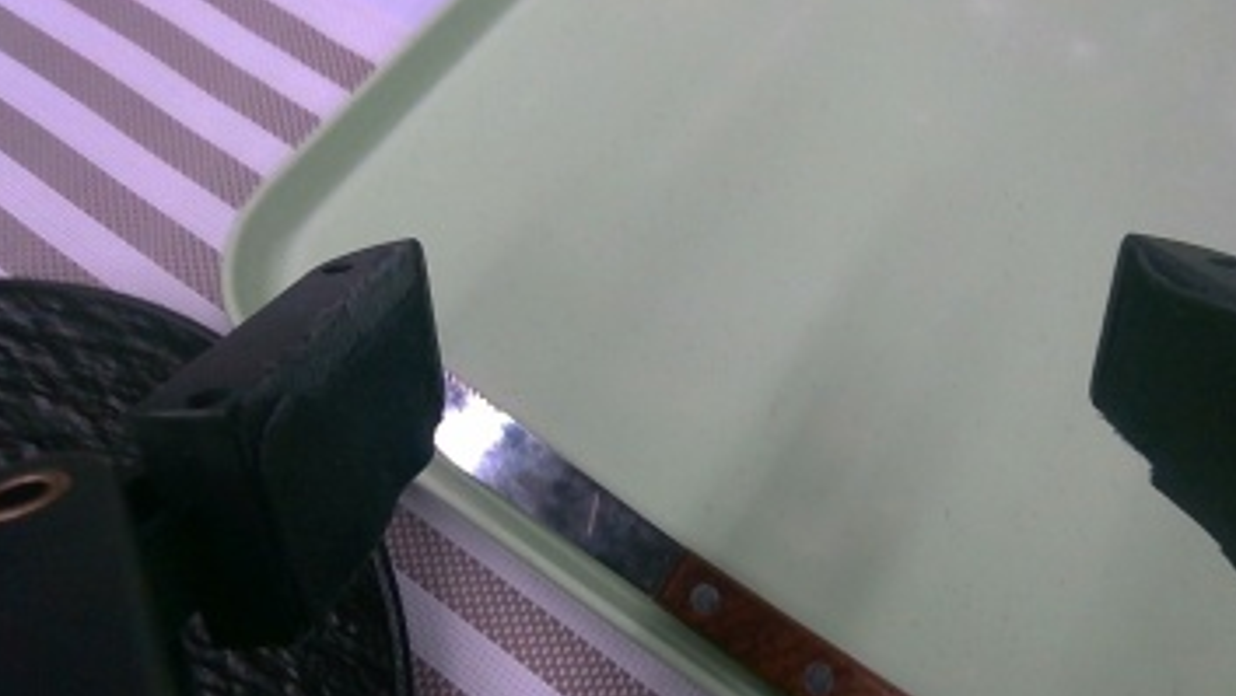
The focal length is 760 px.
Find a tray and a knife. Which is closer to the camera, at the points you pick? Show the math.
Tray: pixel (772, 145), depth: about 20.9 cm
Knife: pixel (509, 459), depth: about 17.4 cm
Compare the depths: 17.4 < 20.9
Closer: knife
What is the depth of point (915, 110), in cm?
21.5
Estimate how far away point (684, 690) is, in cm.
16.3
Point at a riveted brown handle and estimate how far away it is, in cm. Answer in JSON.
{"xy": [758, 634], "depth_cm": 15.7}
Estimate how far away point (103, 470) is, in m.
0.061
